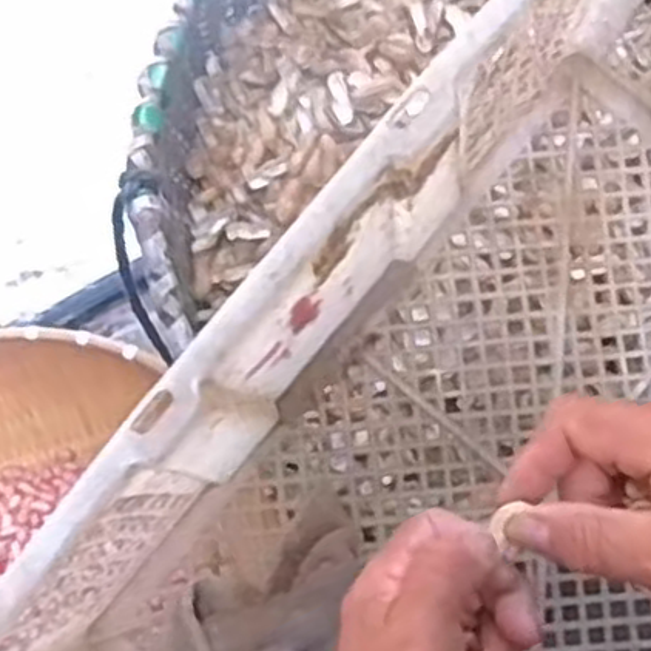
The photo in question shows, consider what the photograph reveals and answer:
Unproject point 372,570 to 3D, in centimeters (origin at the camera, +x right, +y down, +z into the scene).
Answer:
(1.8, 9.4, 37.8)

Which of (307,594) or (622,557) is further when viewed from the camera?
(307,594)

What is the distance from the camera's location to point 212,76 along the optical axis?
2.347 feet

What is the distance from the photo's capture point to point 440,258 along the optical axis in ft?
1.853

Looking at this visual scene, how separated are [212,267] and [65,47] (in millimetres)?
401

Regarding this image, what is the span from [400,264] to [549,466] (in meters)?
0.220

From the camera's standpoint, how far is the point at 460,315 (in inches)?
22.20

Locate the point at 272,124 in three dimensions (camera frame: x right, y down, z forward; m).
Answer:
(-0.035, -0.135, 0.664)

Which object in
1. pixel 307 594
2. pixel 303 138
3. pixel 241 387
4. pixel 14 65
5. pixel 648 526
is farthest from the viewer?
pixel 14 65

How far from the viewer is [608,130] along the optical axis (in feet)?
1.876

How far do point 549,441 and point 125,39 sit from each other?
72.1 centimetres

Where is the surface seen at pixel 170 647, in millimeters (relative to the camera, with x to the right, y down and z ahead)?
(-82, 171, 534)

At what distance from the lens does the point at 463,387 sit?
21.99 inches

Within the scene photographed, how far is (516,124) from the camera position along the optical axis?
571 mm

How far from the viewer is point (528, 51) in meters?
0.569

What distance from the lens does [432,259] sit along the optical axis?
56.4 centimetres

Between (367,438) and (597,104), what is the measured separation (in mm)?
238

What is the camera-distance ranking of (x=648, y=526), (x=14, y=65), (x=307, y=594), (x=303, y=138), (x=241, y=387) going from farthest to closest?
1. (x=14, y=65)
2. (x=303, y=138)
3. (x=307, y=594)
4. (x=241, y=387)
5. (x=648, y=526)

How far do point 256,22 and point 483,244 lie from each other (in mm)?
266

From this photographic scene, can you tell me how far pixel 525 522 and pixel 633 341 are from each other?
230mm

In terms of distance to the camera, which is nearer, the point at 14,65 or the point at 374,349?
the point at 374,349

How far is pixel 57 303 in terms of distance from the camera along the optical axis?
859 mm

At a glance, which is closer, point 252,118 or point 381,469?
point 381,469
